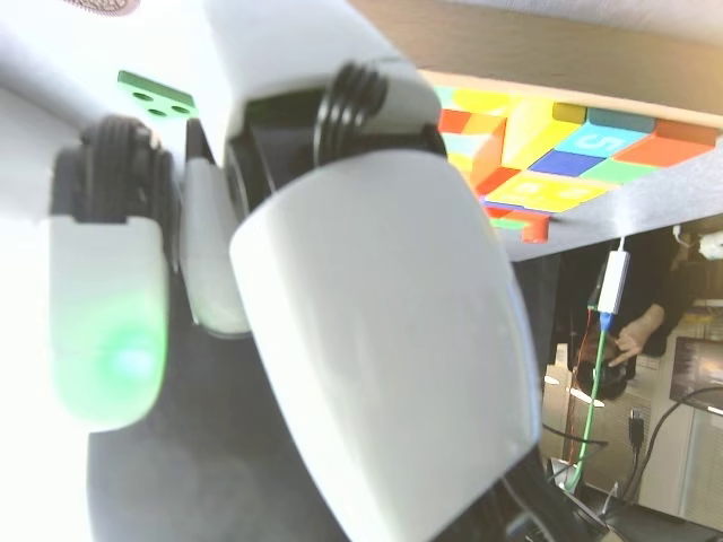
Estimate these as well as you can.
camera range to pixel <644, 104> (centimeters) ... 14
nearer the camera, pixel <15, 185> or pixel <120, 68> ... pixel <120, 68>
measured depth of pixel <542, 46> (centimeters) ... 14
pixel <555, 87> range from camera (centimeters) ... 14
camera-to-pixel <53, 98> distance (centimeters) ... 26
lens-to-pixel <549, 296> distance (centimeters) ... 104
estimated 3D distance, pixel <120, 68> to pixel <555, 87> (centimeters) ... 24
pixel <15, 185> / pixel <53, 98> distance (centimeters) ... 7
